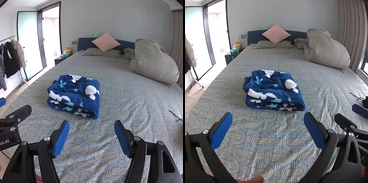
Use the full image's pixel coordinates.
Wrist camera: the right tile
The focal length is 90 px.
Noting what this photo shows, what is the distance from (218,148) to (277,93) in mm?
341

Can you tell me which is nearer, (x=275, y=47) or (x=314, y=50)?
(x=314, y=50)

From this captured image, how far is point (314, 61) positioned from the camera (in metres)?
0.922

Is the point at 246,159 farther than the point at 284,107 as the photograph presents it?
No

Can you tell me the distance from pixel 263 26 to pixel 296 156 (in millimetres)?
2132

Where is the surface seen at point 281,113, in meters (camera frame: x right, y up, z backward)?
(0.023, -0.100, -0.388)

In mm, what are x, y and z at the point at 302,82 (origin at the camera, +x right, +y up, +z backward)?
(185, 61, -586)

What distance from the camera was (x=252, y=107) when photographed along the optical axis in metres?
0.385

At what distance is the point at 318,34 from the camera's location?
85.4cm

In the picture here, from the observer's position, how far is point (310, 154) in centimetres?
23.8

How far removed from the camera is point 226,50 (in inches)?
124.99

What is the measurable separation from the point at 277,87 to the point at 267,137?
0.234 metres

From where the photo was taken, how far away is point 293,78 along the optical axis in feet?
2.049

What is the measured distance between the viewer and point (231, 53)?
1653 mm

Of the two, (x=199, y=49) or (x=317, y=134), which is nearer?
(x=317, y=134)

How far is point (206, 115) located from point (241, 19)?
6.776 ft

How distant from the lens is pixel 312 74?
26.99 inches
